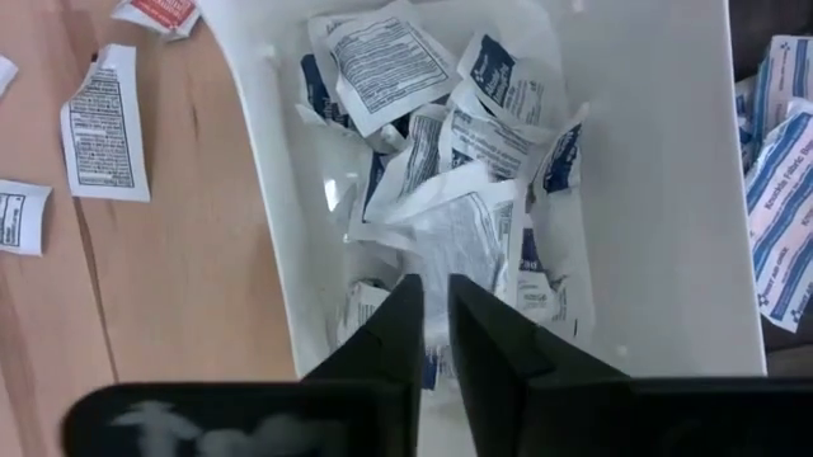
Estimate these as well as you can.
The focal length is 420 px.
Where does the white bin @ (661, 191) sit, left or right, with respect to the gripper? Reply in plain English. Right, as far as I can tell.
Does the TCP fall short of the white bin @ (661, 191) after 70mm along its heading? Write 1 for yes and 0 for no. 0
